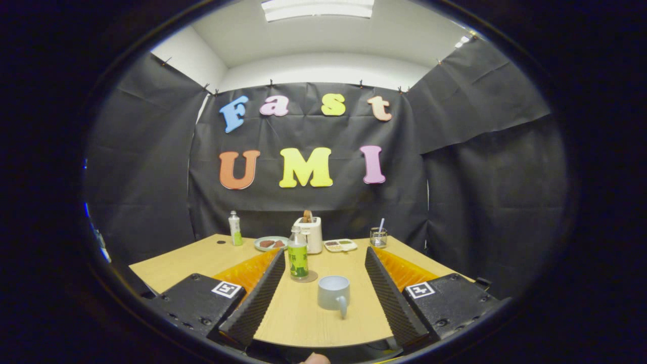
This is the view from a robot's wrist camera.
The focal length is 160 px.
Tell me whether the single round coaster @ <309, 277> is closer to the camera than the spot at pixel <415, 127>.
yes
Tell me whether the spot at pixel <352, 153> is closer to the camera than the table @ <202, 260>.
no
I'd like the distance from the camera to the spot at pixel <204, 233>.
87.3 centimetres
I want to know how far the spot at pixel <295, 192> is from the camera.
100.5 centimetres
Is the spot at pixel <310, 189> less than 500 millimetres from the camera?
no
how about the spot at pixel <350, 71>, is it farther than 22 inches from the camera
yes
